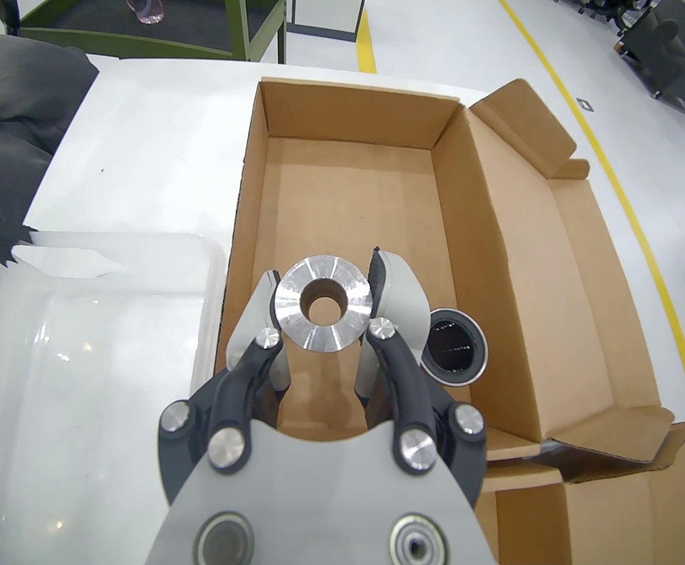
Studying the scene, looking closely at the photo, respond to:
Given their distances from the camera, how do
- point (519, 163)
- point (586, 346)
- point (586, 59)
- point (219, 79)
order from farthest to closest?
point (586, 59) > point (219, 79) > point (519, 163) > point (586, 346)

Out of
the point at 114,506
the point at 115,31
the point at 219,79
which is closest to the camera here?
the point at 114,506

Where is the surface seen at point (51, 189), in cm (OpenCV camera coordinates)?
(-30.6, -9.2, 25.7)

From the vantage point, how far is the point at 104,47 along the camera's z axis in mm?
559

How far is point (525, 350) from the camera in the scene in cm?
17.7

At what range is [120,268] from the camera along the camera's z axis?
18.1 centimetres

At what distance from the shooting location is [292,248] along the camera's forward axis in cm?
25.6

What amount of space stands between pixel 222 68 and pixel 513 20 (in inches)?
113.45

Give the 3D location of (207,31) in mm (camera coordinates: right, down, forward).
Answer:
(-342, -659, 649)

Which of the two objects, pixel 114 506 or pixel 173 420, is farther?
pixel 114 506

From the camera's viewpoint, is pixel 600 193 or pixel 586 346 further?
pixel 600 193

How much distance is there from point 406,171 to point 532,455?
0.285 m

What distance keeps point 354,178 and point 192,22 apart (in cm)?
81.6

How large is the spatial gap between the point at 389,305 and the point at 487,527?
0.238 metres

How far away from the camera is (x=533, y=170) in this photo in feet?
1.057

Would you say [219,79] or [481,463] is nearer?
[481,463]

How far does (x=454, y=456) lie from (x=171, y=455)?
0.072m

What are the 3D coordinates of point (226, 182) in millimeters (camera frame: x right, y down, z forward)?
(-118, -100, 281)

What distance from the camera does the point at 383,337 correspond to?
0.086 m

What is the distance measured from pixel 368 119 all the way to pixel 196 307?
0.874ft

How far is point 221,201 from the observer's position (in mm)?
272

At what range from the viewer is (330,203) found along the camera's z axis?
27.8 cm

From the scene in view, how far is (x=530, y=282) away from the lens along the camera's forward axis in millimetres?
208
